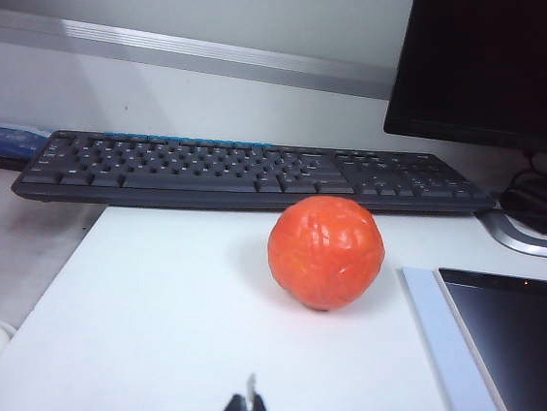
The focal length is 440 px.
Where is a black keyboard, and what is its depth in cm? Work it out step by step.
Location: (134, 170)
Edge pixels: (28, 164), (481, 191)
Size in the image = sqrt((481 - 28)^2 + (191 - 164)^2) = 454 px
Actual size: about 42.8 cm
Depth = focal length * actual size / size in the image = 440 * 42.8 / 454 = 41.5 cm
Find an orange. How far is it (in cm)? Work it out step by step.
Location: (325, 241)
Edge pixels: (280, 218), (371, 282)
Size in the image = sqrt((371 - 280)^2 + (282 - 218)^2) = 111 px
Actual size: about 7.0 cm
Depth = focal length * actual size / size in the image = 440 * 7.0 / 111 = 27.7 cm
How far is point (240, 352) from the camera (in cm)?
24.9
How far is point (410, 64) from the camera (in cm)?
37.7
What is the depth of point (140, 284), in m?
0.287
